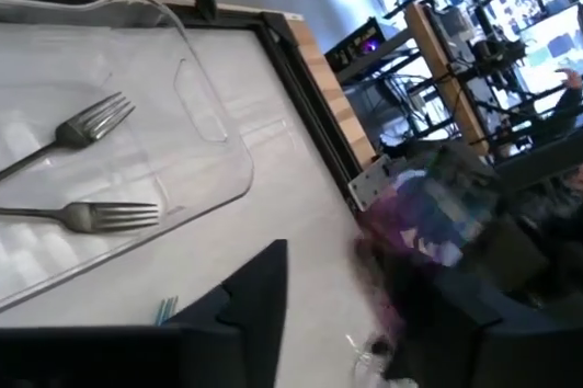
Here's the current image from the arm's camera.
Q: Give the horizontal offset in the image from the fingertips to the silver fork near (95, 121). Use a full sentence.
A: The sideways correction needed to align the end effector with the silver fork near (95, 121) is 22.8 cm to the left.
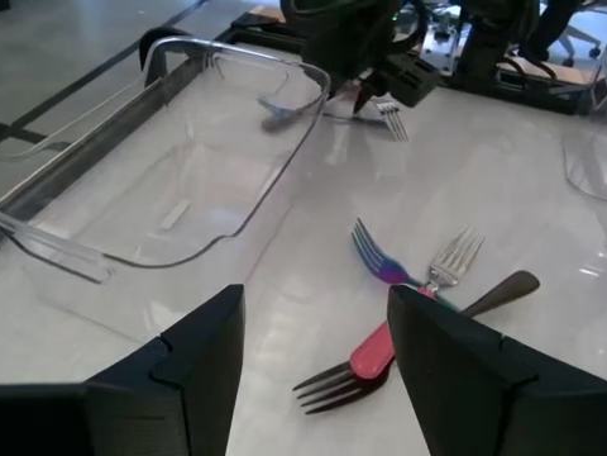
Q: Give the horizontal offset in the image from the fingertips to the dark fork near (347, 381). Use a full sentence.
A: The sideways correction needed to align the end effector with the dark fork near (347, 381) is 3.6 cm to the right.
